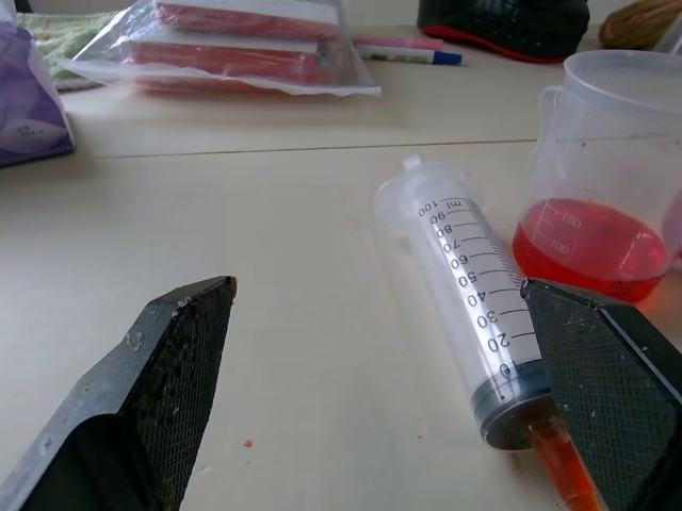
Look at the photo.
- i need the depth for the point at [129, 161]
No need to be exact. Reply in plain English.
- About 271 mm.
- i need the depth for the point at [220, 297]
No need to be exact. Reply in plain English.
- About 93 mm.
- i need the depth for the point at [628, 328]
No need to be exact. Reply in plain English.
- About 68 mm.
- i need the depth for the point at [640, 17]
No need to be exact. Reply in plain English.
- About 506 mm.
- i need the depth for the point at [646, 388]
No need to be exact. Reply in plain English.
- About 61 mm.
